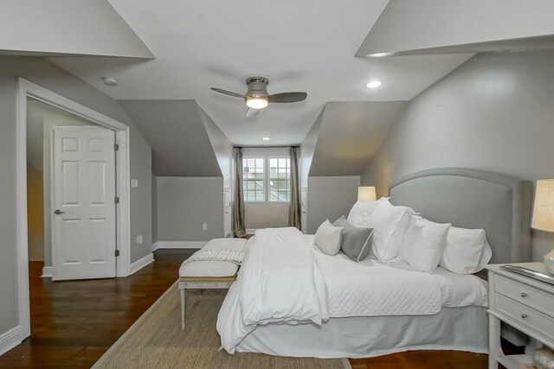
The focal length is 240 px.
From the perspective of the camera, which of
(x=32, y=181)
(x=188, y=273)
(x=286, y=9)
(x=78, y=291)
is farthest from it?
(x=32, y=181)

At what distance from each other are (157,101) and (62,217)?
1.99 metres

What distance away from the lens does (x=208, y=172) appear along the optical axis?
16.0 feet

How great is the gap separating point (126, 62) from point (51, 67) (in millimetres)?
711

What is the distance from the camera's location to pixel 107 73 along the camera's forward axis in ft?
8.18

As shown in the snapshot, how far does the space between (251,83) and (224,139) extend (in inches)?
106

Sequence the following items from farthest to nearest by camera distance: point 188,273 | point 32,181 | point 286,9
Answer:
point 32,181 → point 188,273 → point 286,9

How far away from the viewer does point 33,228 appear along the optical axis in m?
3.92

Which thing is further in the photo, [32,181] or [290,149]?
[290,149]

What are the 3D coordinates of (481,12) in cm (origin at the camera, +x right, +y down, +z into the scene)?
(104, -88, 123)

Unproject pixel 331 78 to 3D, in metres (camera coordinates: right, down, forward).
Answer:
(0.58, -1.14, 2.59)

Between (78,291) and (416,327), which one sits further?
(78,291)

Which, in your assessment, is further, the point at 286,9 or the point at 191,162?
the point at 191,162

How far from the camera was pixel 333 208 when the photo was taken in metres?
5.02

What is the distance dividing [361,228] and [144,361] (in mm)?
2033

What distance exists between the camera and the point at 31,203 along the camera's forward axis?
12.8 feet

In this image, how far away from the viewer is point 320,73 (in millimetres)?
2477

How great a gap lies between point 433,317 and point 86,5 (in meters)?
3.17

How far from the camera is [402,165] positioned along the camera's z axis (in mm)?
3328

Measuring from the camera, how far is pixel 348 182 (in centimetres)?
502

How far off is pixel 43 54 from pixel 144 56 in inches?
29.0

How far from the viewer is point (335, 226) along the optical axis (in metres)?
2.56

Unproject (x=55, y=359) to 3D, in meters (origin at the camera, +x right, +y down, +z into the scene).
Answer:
(-1.63, 1.29, 1.79)
